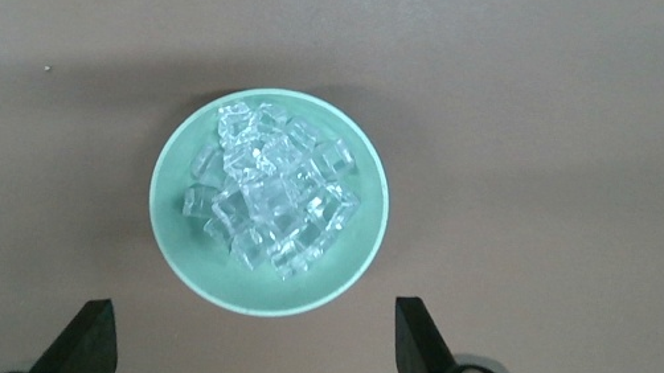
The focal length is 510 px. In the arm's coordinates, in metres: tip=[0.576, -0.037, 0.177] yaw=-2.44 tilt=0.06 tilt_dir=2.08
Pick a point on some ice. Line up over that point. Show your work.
Ice: pixel (274, 197)
Spot straight below the gripper: (271, 181)
Error right in the picture ≈ 0.002 m
Error up in the picture ≈ -0.011 m
Picture right, in the arm's axes = (cos(yaw), sin(yaw)) = (cos(-2.44), sin(-2.44)) = (-0.764, -0.645)
Picture up, in the arm's axes = (-sin(yaw), cos(yaw)) = (0.645, -0.764)
Move = error right × picture right + error up × picture up = 0.002 × (-0.764, -0.645) + (-0.011) × (0.645, -0.764) = (-0.009, 0.007) m
Target = tip + move = (0.576, -0.037) + (-0.009, 0.007) = (0.567, -0.030) m
Length of the move = √((-0.009)² + 0.007²) = 0.011 m
Lined up before moving (within 0.02 m)? 0.011 < 0.02, so yes
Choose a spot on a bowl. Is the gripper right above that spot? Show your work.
Bowl: pixel (181, 248)
Spot straight below the gripper: (271, 181)
Error right in the picture ≈ -0.054 m
Error up in the picture ≈ -0.037 m
Picture right, in the arm's axes = (cos(yaw), sin(yaw)) = (cos(-2.44), sin(-2.44)) = (-0.764, -0.645)
Picture up, in the arm's axes = (-sin(yaw), cos(yaw)) = (0.645, -0.764)
Move = error right × picture right + error up × picture up = -0.054 × (-0.764, -0.645) + (-0.037) × (0.645, -0.764) = (0.017, 0.063) m
Target = tip + move = (0.576, -0.037) + (0.017, 0.063) = (0.593, 0.026) m
Length of the move = √(0.017² + 0.063²) = 0.065 m
Lined up (within 0.02 m)? 0.065 ≥ 0.02, so no
